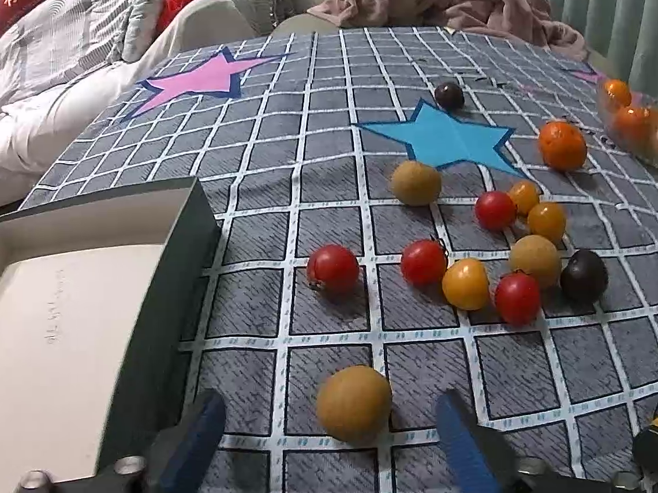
Gust hitting the lone dark fruit at column 449, row 95 on its outward-facing side: would it move left or right in the photo?
(A) right (B) left
-> B
In a Cartesian frame with y pointing up over the image, would subtracting the y of the tan round fruit at column 354, row 412 from the y of the lone dark fruit at column 449, row 95 give a positive or negative number?
(A) negative (B) positive
-> B
